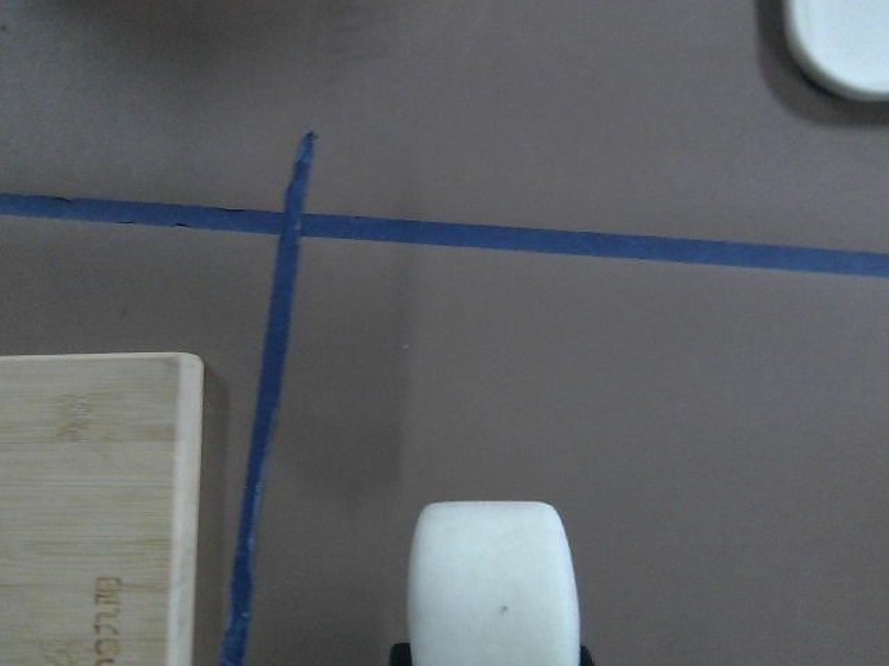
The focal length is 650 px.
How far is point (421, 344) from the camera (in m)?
0.268
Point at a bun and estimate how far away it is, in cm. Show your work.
Position in the image: (493, 584)
Opposite edges: (409, 583), (574, 583)
Span in the image = 574 - 409 = 165 px
True span ≈ 3.7 cm
Distance = focal length * true span / span in the image = 650 * 3.7 / 165 = 14.6 cm
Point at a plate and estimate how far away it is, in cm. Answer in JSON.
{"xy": [846, 42], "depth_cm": 27.2}
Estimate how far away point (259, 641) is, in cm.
25.7
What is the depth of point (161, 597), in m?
0.248
